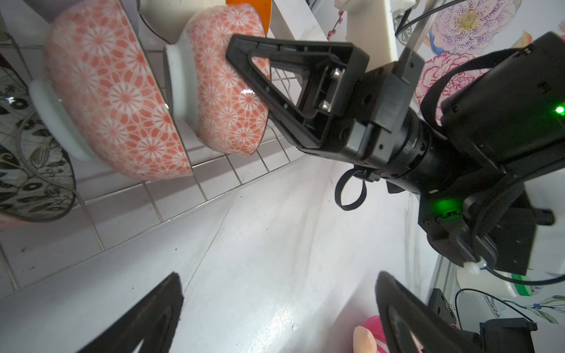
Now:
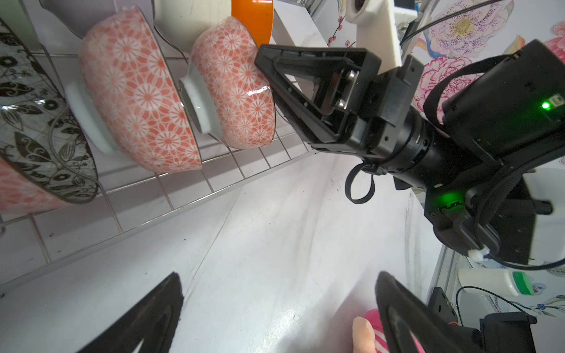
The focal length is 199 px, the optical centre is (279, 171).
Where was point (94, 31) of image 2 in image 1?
[61, 19]
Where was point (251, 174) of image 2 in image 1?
[247, 178]
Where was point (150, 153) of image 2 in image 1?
[132, 161]
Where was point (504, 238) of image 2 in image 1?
moved
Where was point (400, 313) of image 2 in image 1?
on the gripper
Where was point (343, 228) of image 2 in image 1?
[343, 231]
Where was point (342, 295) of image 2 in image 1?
[342, 301]
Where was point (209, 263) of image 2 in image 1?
[203, 273]
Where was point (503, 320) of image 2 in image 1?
[503, 327]
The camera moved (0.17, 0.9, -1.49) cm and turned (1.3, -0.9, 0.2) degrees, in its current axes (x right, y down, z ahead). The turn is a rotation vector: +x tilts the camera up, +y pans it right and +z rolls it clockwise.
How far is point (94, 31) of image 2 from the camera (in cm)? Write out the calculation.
Same point in image 1: (61, 19)
Lens distortion: small, but non-square pixels can throw off triangulation
Estimated depth ≈ 11.6 cm
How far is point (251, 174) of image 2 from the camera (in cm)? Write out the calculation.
Same point in image 1: (247, 178)
Lens distortion: small
With the camera's turn undone = (247, 178) rotated by (-1.3, 0.9, -0.2) degrees = (250, 183)
Parallax in y = 183 - 174 = 9 px, too small to triangulate
Estimated depth ≈ 27.9 cm
